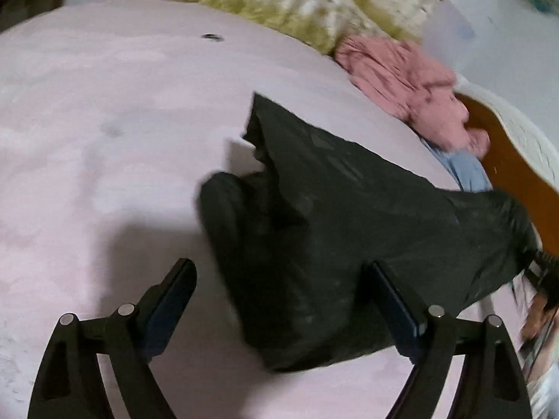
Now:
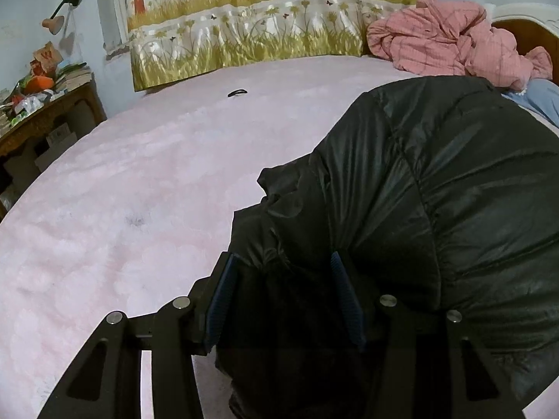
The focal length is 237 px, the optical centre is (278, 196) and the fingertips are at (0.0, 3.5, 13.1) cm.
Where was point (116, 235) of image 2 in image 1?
[92, 141]
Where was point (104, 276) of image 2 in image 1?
[78, 186]
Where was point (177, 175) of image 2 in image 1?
[157, 97]
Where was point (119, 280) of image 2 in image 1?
[96, 195]
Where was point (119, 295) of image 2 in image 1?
[97, 212]
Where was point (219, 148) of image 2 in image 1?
[198, 86]
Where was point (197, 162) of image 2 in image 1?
[177, 91]
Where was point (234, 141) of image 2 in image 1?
[213, 85]
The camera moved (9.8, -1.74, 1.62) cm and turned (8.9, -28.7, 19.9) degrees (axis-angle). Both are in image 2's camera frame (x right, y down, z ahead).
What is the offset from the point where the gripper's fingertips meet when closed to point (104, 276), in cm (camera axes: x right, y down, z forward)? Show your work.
Same point in image 1: (78, 186)
Lens distortion: too large to triangulate
Depth ≈ 16.3 cm
Right of the camera ≈ -15.8 cm
Down from the camera ≈ 7.4 cm
From the fingertips = (right, down, depth) − fingertips = (-15.8, 7.4, 16.3) − (0.0, 3.5, 13.1) = (-15.8, 3.9, 3.2) cm
Is that point where the fingertips would close? no
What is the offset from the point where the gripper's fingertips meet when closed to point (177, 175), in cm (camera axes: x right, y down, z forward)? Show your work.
Same point in image 1: (157, 97)
Lens distortion: too large to triangulate
Depth ≈ 28.1 cm
Right of the camera ≈ -12.8 cm
Down from the camera ≈ -2.6 cm
From the fingertips = (right, down, depth) − fingertips = (-12.8, -2.6, 28.1) − (0.0, 3.5, 13.1) = (-12.8, -6.1, 15.0) cm
Is that point where the fingertips would close? no
